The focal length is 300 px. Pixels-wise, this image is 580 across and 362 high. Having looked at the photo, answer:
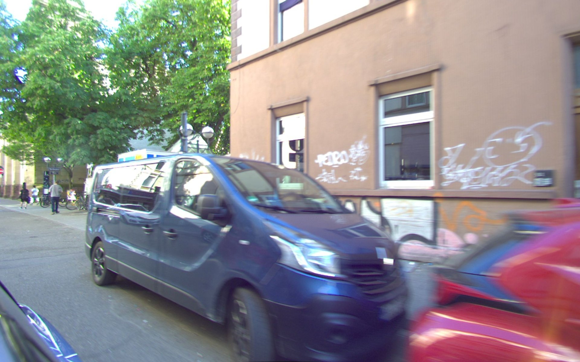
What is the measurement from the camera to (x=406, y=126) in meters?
5.94

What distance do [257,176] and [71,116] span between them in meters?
17.2

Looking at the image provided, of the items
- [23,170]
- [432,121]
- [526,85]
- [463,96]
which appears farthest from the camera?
[23,170]

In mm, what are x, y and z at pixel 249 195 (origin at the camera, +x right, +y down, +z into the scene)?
(-323, 138, 2687)

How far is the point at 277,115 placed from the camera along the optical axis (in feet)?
26.7

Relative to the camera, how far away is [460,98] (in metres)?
5.18

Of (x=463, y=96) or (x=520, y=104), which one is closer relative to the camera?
(x=520, y=104)

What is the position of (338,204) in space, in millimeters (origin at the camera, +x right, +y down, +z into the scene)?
(661, 296, 3776)

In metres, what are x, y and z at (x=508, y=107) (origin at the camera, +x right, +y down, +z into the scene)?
(3.53, -1.11, 4.78)

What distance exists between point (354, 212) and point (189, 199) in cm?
201

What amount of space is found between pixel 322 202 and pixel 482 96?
3.69m

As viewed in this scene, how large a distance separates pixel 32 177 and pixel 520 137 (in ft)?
120

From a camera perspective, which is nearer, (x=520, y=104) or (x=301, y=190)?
(x=301, y=190)

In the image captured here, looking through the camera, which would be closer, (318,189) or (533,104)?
(318,189)

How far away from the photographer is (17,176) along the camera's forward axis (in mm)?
34936

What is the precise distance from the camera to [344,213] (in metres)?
3.73

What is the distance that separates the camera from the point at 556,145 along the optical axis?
14.4 ft

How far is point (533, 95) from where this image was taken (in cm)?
455

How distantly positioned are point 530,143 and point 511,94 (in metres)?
0.81

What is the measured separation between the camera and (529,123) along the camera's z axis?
4594 mm

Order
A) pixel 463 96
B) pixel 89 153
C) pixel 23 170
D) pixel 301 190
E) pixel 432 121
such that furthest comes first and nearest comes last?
pixel 23 170 > pixel 89 153 > pixel 432 121 > pixel 463 96 > pixel 301 190

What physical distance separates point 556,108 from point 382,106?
9.01 feet

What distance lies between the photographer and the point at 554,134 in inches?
174
